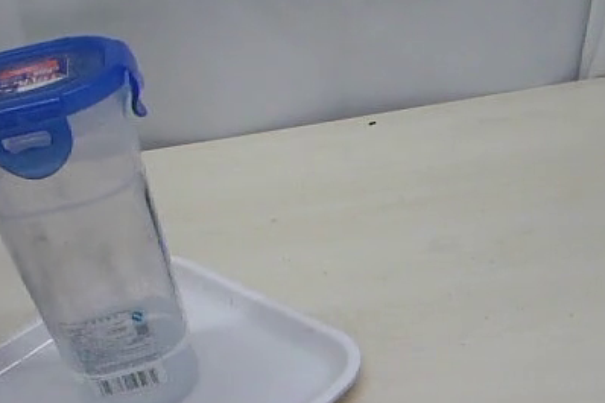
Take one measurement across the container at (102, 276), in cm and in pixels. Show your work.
Physical size ~ 14.8 cm
Opposite edges: (20, 47), (81, 375)
Size in pixels = sqrt((81 - 20)**2 + (375 - 47)**2) = 334 px
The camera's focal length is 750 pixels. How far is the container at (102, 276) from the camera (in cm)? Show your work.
Depth = focal length * physical size / size in pixels = 750 * 14.8 / 334 = 33.2 cm
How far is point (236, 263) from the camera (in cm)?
50.0
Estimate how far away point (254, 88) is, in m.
0.674
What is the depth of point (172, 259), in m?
0.512
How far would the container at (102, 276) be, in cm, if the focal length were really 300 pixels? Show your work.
Depth = focal length * physical size / size in pixels = 300 * 14.8 / 334 = 13.3 cm
